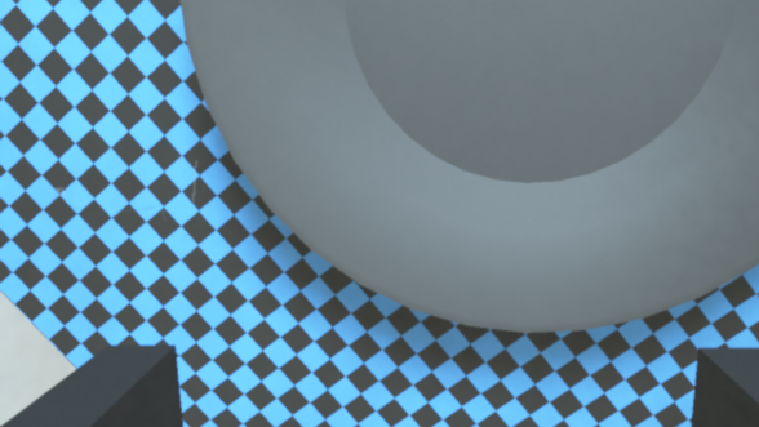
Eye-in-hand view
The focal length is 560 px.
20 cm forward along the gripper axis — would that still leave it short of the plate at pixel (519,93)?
no
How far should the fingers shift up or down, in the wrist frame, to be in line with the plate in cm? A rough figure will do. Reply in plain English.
Around 5 cm up, I think.
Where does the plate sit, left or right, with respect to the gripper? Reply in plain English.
Right for the plate.
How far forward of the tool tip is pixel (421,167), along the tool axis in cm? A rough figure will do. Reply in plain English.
Around 10 cm to go.
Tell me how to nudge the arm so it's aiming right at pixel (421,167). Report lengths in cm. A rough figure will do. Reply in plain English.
Adjust 0 cm left and 3 cm up.
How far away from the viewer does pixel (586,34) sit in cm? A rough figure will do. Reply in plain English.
The camera is 18 cm from pixel (586,34).
